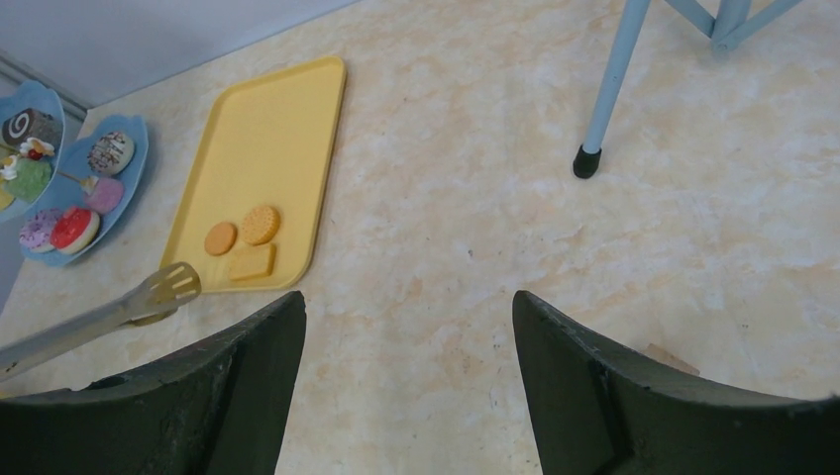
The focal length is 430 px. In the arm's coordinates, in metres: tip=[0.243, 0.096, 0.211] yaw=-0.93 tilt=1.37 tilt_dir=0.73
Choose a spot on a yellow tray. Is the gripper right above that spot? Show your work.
Yellow tray: pixel (263, 153)
Spot straight below the gripper: (523, 386)
Offset right in the image: about -0.285 m
Offset up in the image: about 0.294 m
Image right, in the arm's axes = (cos(yaw), sin(yaw)) = (cos(-0.93), sin(-0.93)) = (0.598, -0.802)
Image up, in the arm's axes = (-sin(yaw), cos(yaw)) = (0.802, 0.598)
Move = offset right * image right + offset up * image up = -0.285 * (0.598, -0.802) + 0.294 * (0.802, 0.598) = (0.065, 0.404) m
New position = tip + move = (0.243, 0.096) + (0.065, 0.404) = (0.308, 0.500) m
Distance to move = sqrt(0.065^2 + 0.404^2) = 0.409 m
Lined up (within 0.02 m)? 0.409 >= 0.02, so no
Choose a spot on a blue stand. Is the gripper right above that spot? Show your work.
Blue stand: pixel (727, 29)
Spot straight below the gripper: (523, 386)
Offset right in the image: about 0.188 m
Offset up in the image: about 0.233 m
Image right, in the arm's axes = (cos(yaw), sin(yaw)) = (cos(-0.93), sin(-0.93)) = (0.598, -0.802)
Image up, in the arm's axes = (-sin(yaw), cos(yaw)) = (0.802, 0.598)
Move = offset right * image right + offset up * image up = 0.188 * (0.598, -0.802) + 0.233 * (0.802, 0.598) = (0.299, -0.011) m
New position = tip + move = (0.243, 0.096) + (0.299, -0.011) = (0.542, 0.085) m
Distance to move = sqrt(0.299^2 + (-0.011)^2) = 0.299 m
Lined up (within 0.02 m)? 0.299 >= 0.02, so no
